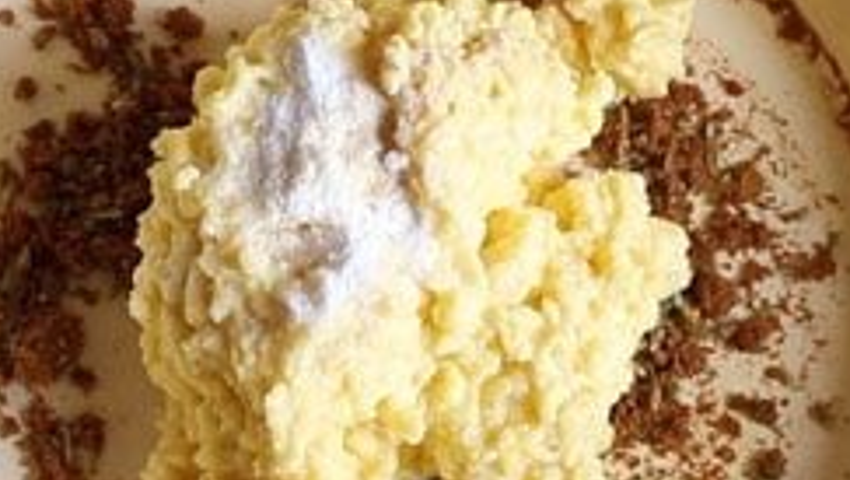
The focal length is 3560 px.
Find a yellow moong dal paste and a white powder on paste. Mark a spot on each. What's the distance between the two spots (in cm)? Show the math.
Yellow moong dal paste: pixel (411, 257), depth ≈ 60.2 cm
White powder on paste: pixel (330, 183), depth ≈ 60.2 cm
Gap across the image ≈ 1.8 cm
Depth gap = 60.2 − 60.2 = 0.0 cm
Straight-line distance = √(gap across the image² + depth gap²) = √(1.8² + 0.0²) = 1.8 cm
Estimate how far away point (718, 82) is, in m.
0.641
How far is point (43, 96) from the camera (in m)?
0.642
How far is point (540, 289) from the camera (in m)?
0.614
